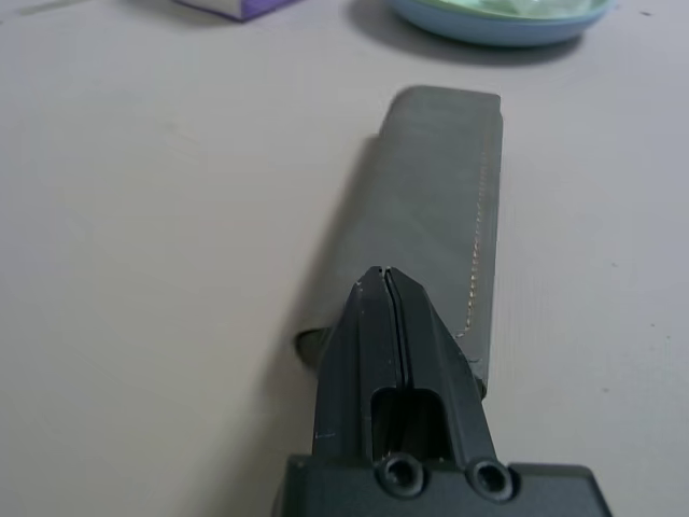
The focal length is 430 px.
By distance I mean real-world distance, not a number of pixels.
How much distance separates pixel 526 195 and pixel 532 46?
191mm

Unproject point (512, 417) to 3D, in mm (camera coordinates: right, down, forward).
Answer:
(59, 55, 148)

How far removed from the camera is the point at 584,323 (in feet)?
0.578

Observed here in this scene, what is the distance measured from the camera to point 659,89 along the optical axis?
320mm

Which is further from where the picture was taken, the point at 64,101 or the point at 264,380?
the point at 64,101

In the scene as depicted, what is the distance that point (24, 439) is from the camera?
0.132 m

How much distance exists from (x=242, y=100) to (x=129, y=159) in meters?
0.084

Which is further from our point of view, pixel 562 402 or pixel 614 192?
pixel 614 192

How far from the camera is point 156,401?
143 millimetres

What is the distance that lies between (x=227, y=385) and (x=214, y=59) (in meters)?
0.257

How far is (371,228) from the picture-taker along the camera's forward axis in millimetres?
145

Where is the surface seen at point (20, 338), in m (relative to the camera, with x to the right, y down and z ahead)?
(-0.118, 0.028, 0.154)

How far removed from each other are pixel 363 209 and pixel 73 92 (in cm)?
23.3

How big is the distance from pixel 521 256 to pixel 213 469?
0.156 metres

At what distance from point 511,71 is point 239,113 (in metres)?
0.210

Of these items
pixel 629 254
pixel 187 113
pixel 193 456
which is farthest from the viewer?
pixel 187 113

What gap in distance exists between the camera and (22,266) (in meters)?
0.176

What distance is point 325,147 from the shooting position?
9.57 inches

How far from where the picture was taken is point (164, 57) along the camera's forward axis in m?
0.309

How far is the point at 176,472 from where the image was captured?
12.9 centimetres

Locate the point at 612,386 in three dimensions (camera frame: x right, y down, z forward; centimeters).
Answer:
(10.0, 4.7, 15.8)

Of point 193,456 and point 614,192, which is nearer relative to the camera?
point 193,456

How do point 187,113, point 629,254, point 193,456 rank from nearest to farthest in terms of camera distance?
point 193,456 → point 629,254 → point 187,113
